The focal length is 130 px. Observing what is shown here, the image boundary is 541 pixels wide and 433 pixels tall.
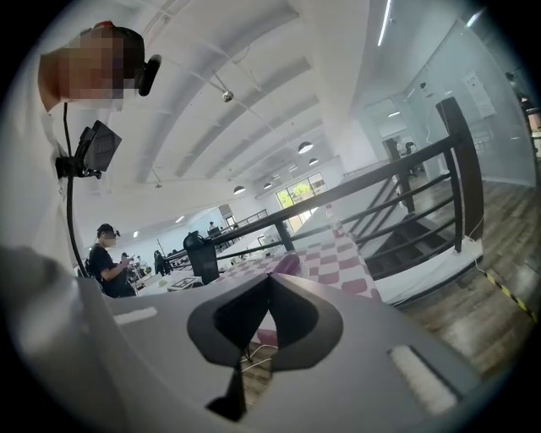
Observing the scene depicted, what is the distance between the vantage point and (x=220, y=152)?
14.482 feet

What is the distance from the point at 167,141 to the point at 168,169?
1689mm

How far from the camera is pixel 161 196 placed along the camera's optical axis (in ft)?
12.722

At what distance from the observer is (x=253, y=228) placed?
110.5 cm

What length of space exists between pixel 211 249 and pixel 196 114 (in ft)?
11.457

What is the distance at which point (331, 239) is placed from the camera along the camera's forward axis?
763 mm

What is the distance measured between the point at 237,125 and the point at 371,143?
3895 millimetres

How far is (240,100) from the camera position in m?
2.778

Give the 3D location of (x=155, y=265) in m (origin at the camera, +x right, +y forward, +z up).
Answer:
(-2.634, 2.247, -1.204)

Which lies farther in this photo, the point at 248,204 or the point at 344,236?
the point at 248,204

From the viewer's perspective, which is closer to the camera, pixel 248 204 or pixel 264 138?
pixel 264 138

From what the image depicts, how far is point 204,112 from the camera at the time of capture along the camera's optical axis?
262.7 cm

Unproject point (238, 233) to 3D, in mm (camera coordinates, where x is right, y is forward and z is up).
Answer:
(-293, 1171, -195)

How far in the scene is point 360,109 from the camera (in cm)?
232.4

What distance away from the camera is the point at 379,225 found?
1.848m

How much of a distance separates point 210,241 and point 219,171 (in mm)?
4817

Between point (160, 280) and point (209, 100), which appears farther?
point (209, 100)
